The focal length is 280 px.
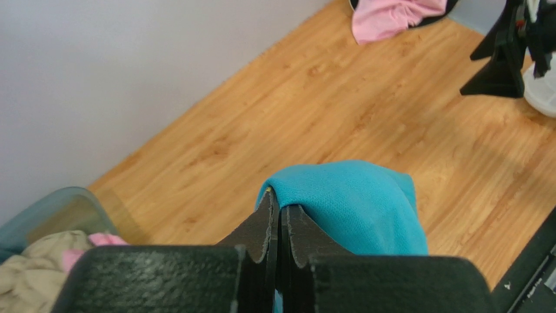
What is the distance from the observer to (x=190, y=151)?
0.65 metres

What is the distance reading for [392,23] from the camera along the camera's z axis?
2.347ft

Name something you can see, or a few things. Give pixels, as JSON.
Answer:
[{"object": "teal t-shirt", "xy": [355, 209]}, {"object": "clear bin", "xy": [55, 212]}]

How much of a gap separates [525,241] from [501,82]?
0.30 meters

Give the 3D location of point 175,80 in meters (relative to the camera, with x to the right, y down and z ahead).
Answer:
(-0.236, -0.176, 0.625)

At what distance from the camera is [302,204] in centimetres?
11.5

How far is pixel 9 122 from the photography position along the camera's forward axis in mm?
456

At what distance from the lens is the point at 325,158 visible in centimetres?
60.2

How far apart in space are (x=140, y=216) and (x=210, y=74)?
36.2cm

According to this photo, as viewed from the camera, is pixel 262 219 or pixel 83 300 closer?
pixel 83 300

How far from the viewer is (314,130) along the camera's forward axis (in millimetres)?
635

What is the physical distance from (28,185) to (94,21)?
346 millimetres

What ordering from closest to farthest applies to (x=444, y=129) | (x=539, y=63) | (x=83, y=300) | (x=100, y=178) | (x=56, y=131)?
(x=83, y=300) < (x=539, y=63) < (x=56, y=131) < (x=444, y=129) < (x=100, y=178)

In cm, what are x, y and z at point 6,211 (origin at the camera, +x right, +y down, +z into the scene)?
(-53.8, 10.3, 54.6)

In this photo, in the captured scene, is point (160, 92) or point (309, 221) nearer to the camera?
point (309, 221)

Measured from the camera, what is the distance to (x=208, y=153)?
2.110ft

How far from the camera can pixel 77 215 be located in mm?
594

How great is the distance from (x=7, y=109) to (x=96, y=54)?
0.16m
